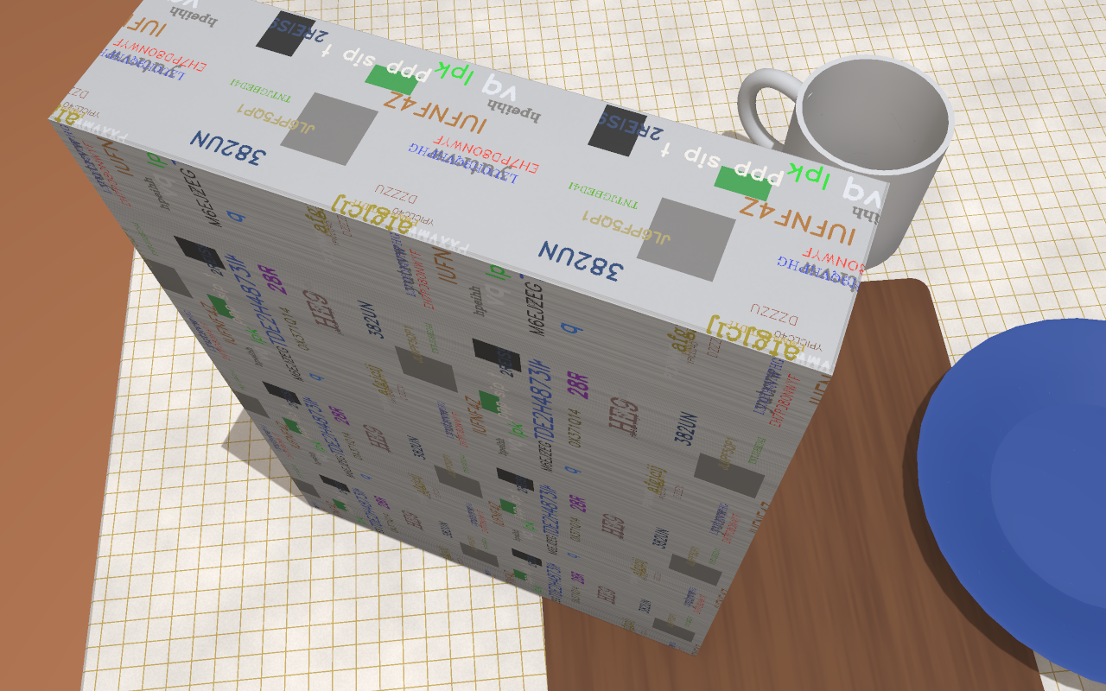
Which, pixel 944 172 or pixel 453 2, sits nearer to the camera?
pixel 944 172

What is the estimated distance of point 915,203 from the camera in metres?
0.515

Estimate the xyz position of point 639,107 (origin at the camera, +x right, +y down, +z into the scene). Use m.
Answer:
(0.052, -0.142, 0.613)

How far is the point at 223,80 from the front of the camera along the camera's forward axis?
0.832ft

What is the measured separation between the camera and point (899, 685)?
0.451 metres

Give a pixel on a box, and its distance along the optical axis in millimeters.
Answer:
(482, 295), 242 millimeters

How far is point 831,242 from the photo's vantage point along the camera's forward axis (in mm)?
227

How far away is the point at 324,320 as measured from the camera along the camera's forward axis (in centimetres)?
29.1

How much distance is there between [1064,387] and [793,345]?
0.359 m

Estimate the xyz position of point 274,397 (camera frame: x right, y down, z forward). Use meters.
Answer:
(-0.101, 0.019, 0.371)

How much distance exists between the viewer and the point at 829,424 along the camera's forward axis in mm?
511

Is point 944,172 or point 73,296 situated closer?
point 944,172

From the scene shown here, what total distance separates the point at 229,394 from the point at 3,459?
1.008m

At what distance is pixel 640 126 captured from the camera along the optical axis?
0.800 ft

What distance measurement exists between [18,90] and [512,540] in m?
1.595

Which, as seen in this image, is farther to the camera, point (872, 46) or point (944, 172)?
point (872, 46)

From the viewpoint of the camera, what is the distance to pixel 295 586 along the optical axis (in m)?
0.479

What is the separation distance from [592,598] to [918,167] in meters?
0.251
